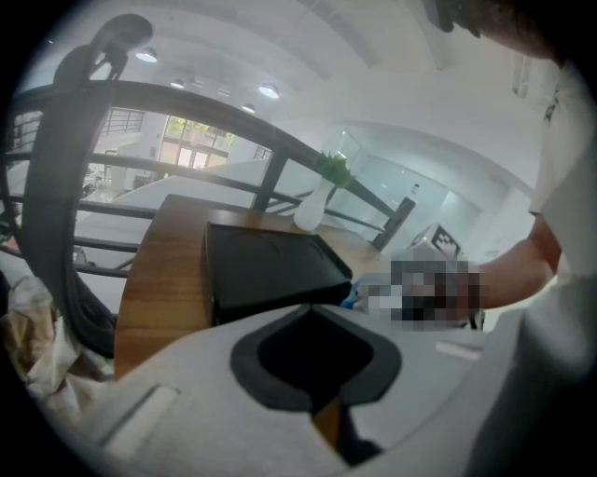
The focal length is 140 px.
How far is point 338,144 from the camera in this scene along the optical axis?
3.291 metres

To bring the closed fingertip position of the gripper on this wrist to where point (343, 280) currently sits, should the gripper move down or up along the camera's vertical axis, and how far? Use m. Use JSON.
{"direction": "down", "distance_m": 0.035}

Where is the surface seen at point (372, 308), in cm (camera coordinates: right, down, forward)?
(7.4, 8.1, 13.5)

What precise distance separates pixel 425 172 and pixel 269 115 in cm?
600.2

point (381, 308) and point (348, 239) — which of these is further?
point (348, 239)

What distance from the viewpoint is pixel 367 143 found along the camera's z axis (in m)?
3.558

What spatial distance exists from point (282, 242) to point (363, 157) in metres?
4.752

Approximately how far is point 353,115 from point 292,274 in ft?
10.537

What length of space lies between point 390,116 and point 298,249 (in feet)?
8.714

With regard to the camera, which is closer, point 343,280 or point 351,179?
point 343,280

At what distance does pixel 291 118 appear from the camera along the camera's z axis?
3.849m

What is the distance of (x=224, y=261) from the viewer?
0.515 feet

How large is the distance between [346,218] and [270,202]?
1.924 feet

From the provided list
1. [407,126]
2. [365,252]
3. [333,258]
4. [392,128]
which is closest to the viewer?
[333,258]

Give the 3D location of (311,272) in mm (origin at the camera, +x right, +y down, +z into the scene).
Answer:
(10, 64, 234)

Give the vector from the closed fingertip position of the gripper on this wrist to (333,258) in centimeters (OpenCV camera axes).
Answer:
(5.4, -0.2, 19.1)

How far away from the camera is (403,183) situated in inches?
124.14

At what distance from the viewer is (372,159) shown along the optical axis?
12.563ft

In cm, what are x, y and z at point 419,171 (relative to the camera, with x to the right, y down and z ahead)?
(286.5, -159.5, 278.1)

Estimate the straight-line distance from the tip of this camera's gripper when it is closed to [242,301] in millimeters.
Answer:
78

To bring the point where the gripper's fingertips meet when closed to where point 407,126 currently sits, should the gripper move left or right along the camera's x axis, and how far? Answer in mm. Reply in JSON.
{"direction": "right", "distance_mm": 1424}

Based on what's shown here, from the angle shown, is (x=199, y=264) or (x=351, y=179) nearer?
(x=199, y=264)

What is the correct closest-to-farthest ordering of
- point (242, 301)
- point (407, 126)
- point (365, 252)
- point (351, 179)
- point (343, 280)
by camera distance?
point (242, 301), point (343, 280), point (351, 179), point (365, 252), point (407, 126)

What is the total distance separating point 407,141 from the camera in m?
2.856

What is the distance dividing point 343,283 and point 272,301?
0.493ft

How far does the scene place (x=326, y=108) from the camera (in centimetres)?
272.9

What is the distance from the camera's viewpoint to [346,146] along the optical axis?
3543 mm
